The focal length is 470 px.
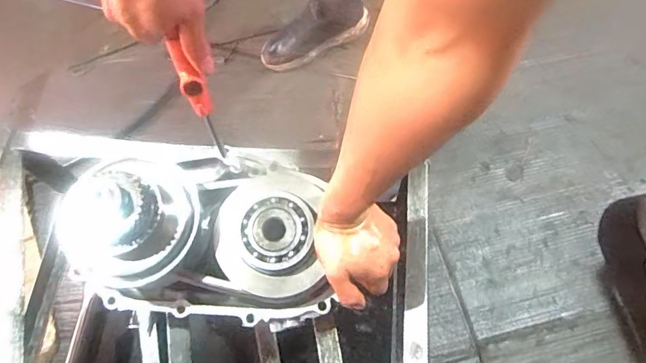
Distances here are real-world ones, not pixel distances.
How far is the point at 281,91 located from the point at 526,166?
0.583 meters

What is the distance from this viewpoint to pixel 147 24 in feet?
1.236

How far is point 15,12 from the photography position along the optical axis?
1235 millimetres

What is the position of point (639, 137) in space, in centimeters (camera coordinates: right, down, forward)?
(74.7, -10.3, 110.4)

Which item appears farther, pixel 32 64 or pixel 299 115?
pixel 32 64

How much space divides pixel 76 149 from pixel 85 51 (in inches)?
23.18

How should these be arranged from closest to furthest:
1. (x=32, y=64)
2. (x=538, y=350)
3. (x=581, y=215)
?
(x=538, y=350) → (x=581, y=215) → (x=32, y=64)

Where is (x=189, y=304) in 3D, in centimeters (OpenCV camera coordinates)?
(-15.2, 14.0, 53.3)

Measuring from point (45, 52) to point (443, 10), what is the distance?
1.241 metres

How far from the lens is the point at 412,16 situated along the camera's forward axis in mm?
268

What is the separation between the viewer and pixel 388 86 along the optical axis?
315 mm

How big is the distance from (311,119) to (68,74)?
635 millimetres

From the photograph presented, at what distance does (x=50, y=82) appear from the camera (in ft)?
3.792

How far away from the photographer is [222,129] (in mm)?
1094

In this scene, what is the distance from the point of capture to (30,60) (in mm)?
1192

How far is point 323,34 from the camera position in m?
1.119

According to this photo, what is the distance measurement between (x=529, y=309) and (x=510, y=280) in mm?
65

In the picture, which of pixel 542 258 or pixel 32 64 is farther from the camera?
pixel 32 64

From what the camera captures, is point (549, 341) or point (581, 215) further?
point (581, 215)

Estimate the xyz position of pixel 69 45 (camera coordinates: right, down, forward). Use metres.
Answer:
(-0.648, -0.347, 1.196)

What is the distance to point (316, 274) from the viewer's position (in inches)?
19.80

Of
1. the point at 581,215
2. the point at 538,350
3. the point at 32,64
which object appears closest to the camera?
the point at 538,350

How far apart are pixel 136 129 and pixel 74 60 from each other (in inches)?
11.20
